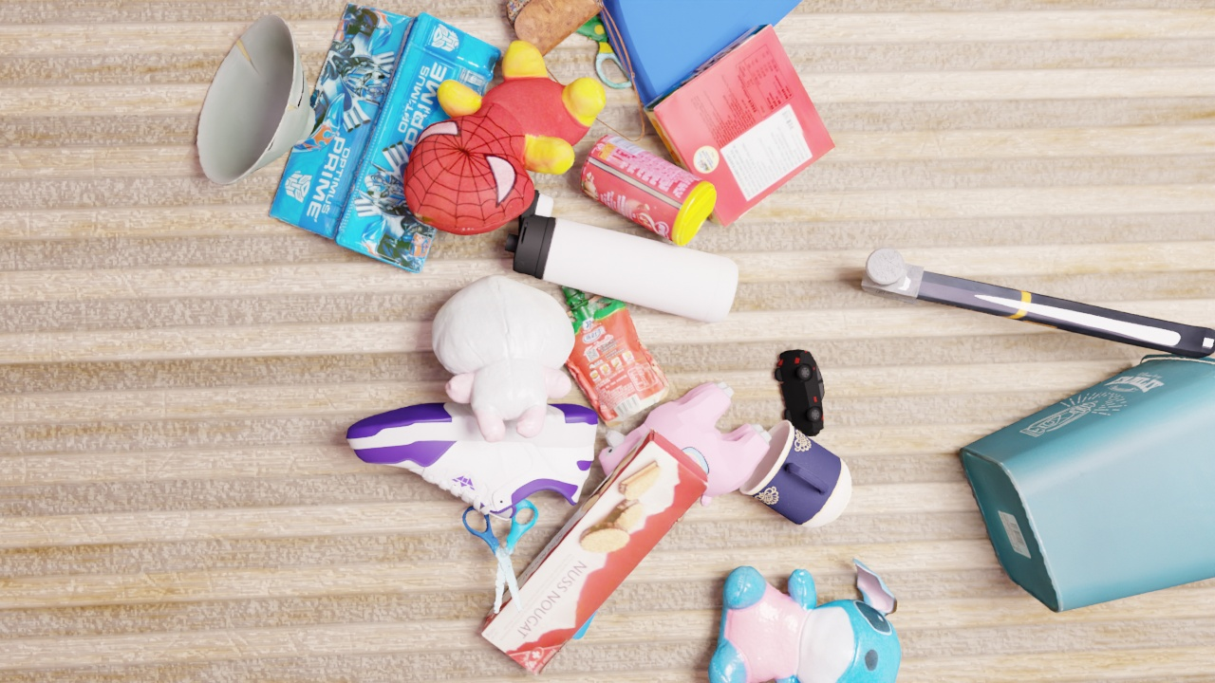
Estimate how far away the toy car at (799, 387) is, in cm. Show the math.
Edges: (792, 349), (811, 436)
Actual size parallel to the image plane ≈ 9.3 cm
Size in pixels = √((811 − 792)² + (436 − 349)²) = 89 px
Focal length ≈ 870 px
Depth = focal length × actual size / size in pixels = 870 × 9.3 / 89 = 90.9 cm
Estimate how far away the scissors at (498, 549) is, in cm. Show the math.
Edges: (519, 502), (519, 608)
Actual size parallel to the image plane ≈ 10.5 cm
Size in pixels = 608 − 502 = 106 px
Depth = focal length × actual size / size in pixels = 870 × 10.5 / 106 = 86.2 cm
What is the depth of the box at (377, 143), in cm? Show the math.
Edges: (428, 15), (343, 247)
Actual size parallel to the image plane ≈ 24.8 cm
Size in pixels = √((428 − 343)² + (247 − 15)²) = 247 px
Depth = focal length × actual size / size in pixels = 870 × 24.8 / 247 = 87.4 cm
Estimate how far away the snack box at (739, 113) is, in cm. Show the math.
Edges: (675, 160), (799, 77)
Actual size parallel to the image plane ≈ 15.0 cm
Size in pixels = √((799 − 675)² + (160 − 77)²) = 149 px
Depth = focal length × actual size / size in pixels = 870 × 15.0 / 149 = 87.6 cm
